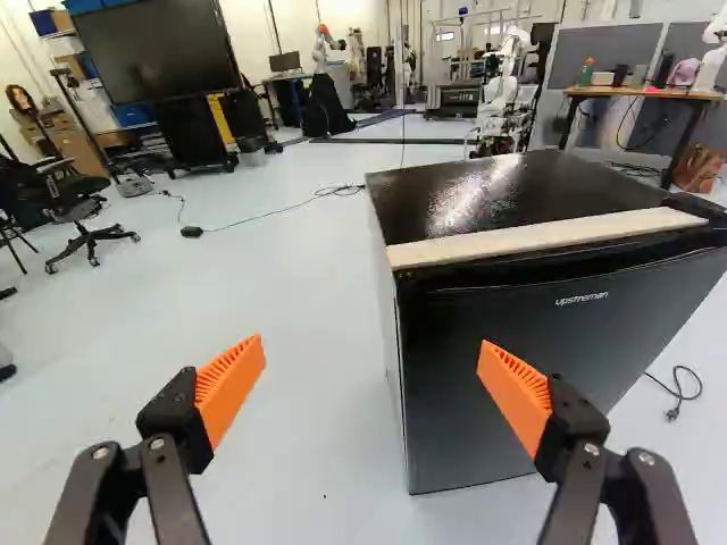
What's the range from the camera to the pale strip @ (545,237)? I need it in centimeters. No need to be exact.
34cm.
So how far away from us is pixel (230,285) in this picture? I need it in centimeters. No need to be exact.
165cm.
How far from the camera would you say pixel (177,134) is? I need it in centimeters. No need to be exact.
338cm.
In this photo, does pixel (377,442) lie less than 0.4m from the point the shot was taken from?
Nope.
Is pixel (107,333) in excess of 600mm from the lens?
Yep.
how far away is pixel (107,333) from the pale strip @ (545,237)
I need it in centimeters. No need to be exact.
198cm.
